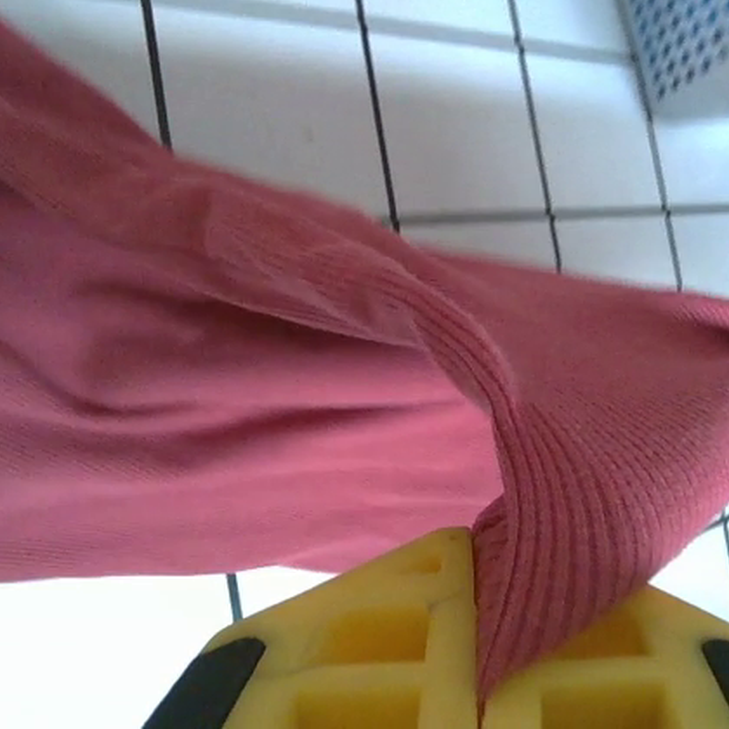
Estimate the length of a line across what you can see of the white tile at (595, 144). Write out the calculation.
Physical span ≈ 9.0 cm
Endpoints: (582, 61), (606, 205)
Span in the image = √((606 − 582)² + (205 − 61)²) = 146 px
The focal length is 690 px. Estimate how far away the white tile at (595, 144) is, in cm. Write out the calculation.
Distance = focal length × physical span ÷ span in the image = 690 × 9.0 ÷ 146 = 42.5 cm
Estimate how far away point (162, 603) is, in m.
0.254
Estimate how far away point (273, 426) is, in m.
0.265
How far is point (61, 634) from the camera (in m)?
0.236
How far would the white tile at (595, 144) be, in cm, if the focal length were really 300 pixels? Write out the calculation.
Distance = focal length × physical span ÷ span in the image = 300 × 9.0 ÷ 146 = 18.5 cm
